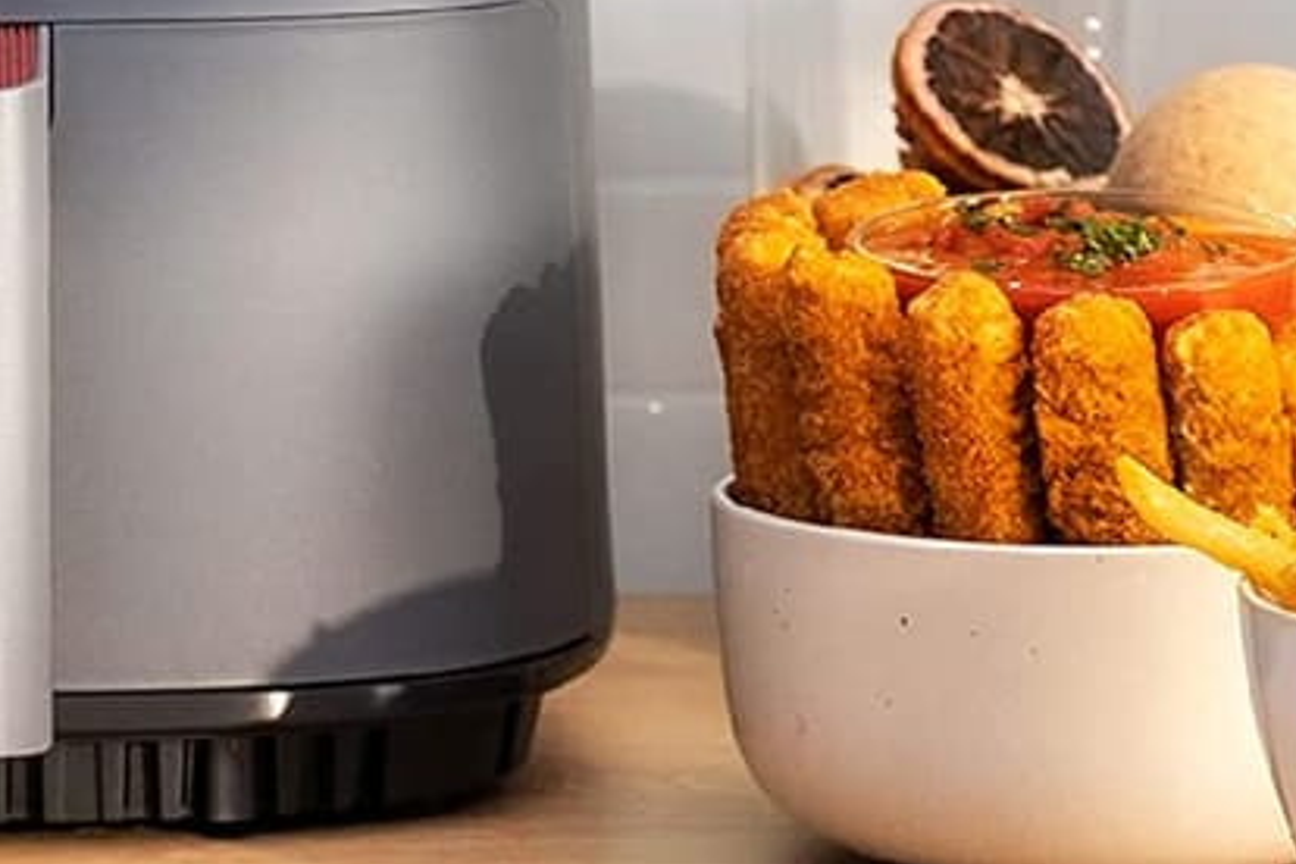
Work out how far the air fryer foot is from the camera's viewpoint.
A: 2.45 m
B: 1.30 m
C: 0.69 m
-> B
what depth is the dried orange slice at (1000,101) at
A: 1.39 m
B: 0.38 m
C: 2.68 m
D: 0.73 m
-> A
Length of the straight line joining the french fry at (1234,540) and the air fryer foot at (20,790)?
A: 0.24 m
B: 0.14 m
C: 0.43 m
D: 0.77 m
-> A
